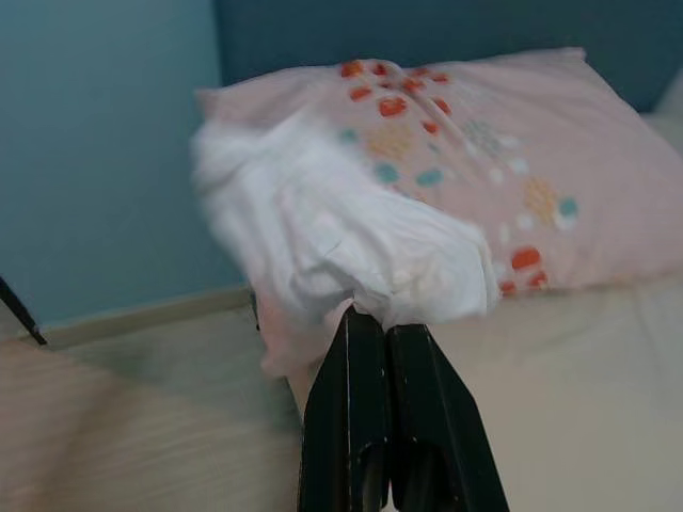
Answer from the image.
- How far does the camera sit from the crumpled white tissue at 331,239? Use inches. Leave out the unit.
= 4.5
- what is distance between the crumpled white tissue at 331,239 and pixel 488,488
Use inches. Leave out the unit.
= 2.7
- What distance separates pixel 491,334 from the camera? Use inches. Leave out the unit.
= 20.3
- Has pixel 423,328 got more than 8 inches of space between it and the camera?
= nope
- Checking: how far is pixel 488,488 from my camera right now? Use inches. Leave out the unit.
= 2.5
- Pixel 541,397 and pixel 268,481: which one is nearer to the camera?
= pixel 541,397
